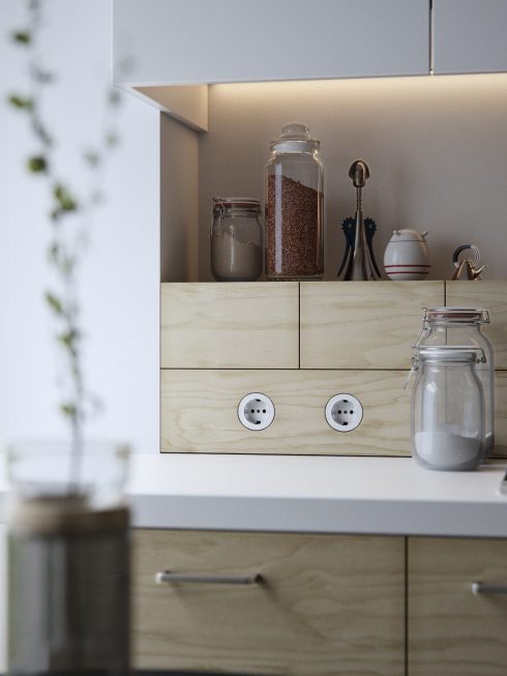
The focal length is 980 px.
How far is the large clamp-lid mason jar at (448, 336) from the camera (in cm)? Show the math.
Opposite edges: (487, 310), (486, 458)
Actual size ≈ 28.0 cm
Size in the image = √((487 - 486)² + (458 - 310)²) = 148 px
Distance from the camera = focal length × actual size / size in the image = 980 × 28.0 / 148 = 185.4 cm
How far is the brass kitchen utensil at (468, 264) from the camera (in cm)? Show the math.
Opposite edges: (468, 244), (468, 280)
Actual size ≈ 7.3 cm
Size in the image = 280 - 244 = 36 px
Distance from the camera = focal length × actual size / size in the image = 980 × 7.3 / 36 = 198.7 cm
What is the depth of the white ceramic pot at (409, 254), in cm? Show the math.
Opposite edges: (406, 228), (406, 280)
Actual size ≈ 10.3 cm
Size in the image = 280 - 228 = 52 px
Distance from the camera = focal length × actual size / size in the image = 980 × 10.3 / 52 = 194.1 cm
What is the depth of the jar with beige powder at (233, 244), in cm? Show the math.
Opposite edges: (236, 198), (236, 281)
Actual size ≈ 17.2 cm
Size in the image = 281 - 198 = 83 px
Distance from the camera = focal length × actual size / size in the image = 980 × 17.2 / 83 = 203.1 cm
